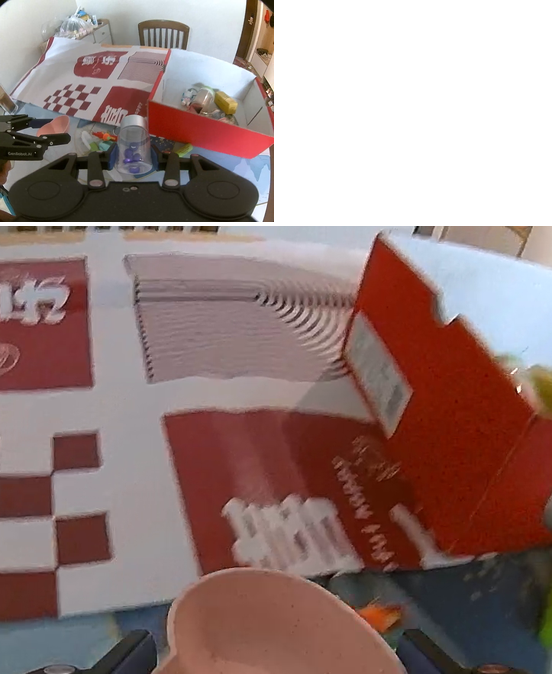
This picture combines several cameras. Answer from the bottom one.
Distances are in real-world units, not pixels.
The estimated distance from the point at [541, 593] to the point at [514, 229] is 275.7 cm.
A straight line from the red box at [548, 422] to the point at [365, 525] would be 11.6 cm long.
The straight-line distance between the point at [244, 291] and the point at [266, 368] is 10.8 cm.
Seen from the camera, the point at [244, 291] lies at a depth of 48.2 cm.
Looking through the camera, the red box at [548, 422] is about 24.6 cm away.
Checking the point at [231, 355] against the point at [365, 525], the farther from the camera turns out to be the point at [231, 355].
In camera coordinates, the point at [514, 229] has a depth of 255.6 cm.
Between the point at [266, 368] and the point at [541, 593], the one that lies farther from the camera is the point at [266, 368].
